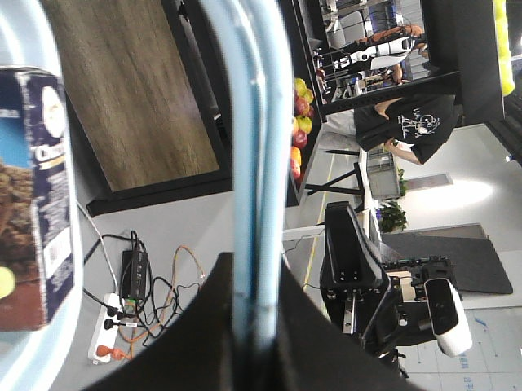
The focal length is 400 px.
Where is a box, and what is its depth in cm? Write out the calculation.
Pixel: (35, 231)
Edge pixels: (36, 68), (36, 328)
Size in the image = 328 - 68 = 260 px
Real size ≈ 13.3 cm
Depth = focal length × real size / size in the image = 400 × 13.3 / 260 = 20.5 cm
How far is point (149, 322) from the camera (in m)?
1.587
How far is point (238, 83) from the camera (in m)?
0.074
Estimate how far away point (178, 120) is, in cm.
115.7
